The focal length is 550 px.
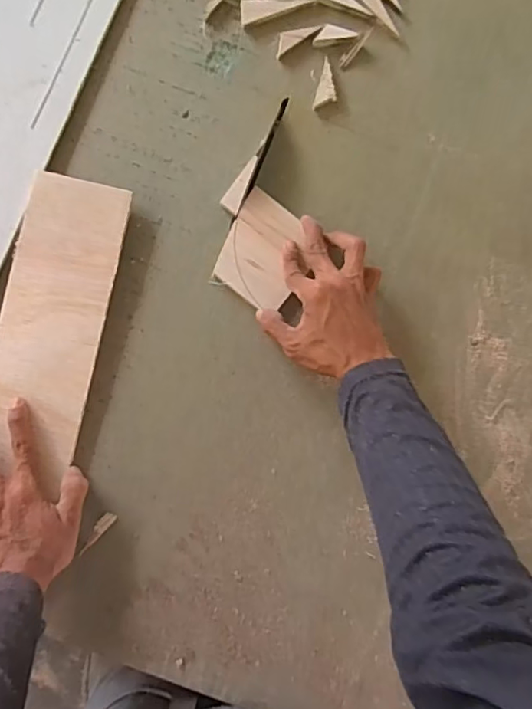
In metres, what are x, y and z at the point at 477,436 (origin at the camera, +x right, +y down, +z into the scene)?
(0.220, 0.086, 0.586)

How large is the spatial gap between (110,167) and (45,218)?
0.09m

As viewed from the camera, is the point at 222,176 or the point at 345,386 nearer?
the point at 345,386

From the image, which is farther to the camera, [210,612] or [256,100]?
[256,100]

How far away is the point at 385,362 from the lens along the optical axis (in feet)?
1.64

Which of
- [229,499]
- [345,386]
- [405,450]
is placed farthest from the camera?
[229,499]

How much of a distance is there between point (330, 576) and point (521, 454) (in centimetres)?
23.6

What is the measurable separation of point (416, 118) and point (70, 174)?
374 mm

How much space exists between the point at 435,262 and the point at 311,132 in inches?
7.55

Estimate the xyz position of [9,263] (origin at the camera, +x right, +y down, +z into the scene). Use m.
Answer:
(-0.257, -0.091, 0.544)

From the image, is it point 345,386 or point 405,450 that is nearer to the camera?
point 405,450

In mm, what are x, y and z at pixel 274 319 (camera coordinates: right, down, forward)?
(7, -34, 537)

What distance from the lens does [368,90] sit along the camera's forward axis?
0.61 metres

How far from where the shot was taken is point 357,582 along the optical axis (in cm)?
55.4

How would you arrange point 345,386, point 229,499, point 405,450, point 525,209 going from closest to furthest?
point 405,450
point 345,386
point 229,499
point 525,209

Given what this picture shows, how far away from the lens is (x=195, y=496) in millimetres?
553

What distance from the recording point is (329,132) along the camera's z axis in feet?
1.97

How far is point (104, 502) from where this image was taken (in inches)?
21.29

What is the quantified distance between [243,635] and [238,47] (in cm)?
60.8

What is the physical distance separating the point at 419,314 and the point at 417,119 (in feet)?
0.70

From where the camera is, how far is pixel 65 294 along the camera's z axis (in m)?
0.55

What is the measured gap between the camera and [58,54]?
0.57 metres

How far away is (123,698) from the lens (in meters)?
0.56
